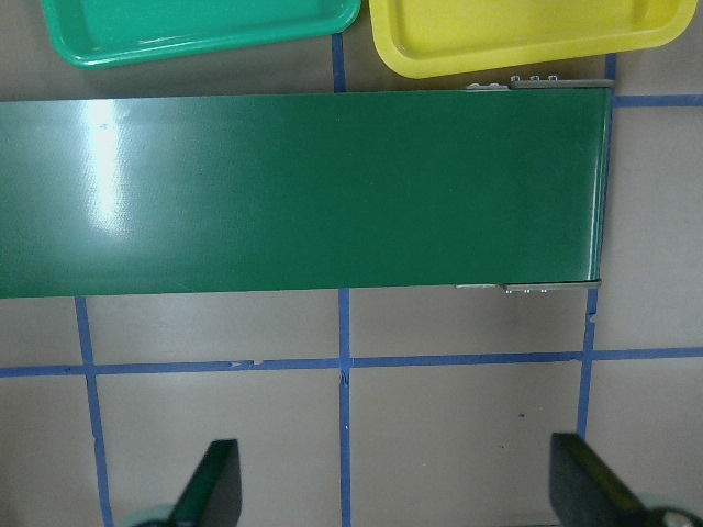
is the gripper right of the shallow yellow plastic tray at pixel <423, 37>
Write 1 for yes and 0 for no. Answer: 0
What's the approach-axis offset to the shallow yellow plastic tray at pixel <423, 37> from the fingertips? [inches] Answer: 11.8 in in the pointing direction.
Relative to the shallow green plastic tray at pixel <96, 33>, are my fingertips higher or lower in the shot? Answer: The fingertips are lower in the shot.
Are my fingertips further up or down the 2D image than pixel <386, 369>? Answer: In the 2D image, the fingertips appear further down.
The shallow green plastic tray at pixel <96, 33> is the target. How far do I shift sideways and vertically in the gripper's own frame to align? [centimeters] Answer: Go 22.9 cm to the left and 22.0 cm up.
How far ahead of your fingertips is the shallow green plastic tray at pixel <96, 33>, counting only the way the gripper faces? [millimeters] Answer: 291 mm along the approach axis.
